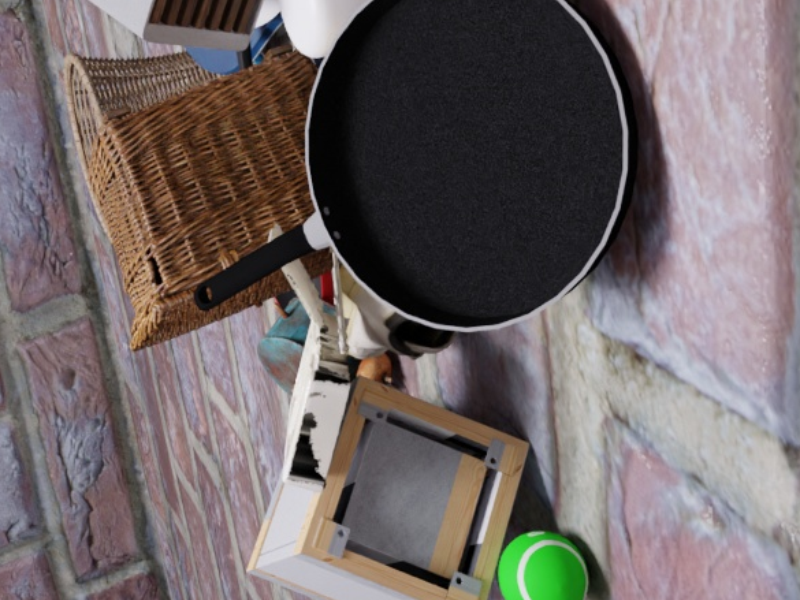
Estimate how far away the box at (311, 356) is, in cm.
94.9
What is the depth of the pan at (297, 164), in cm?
128.3
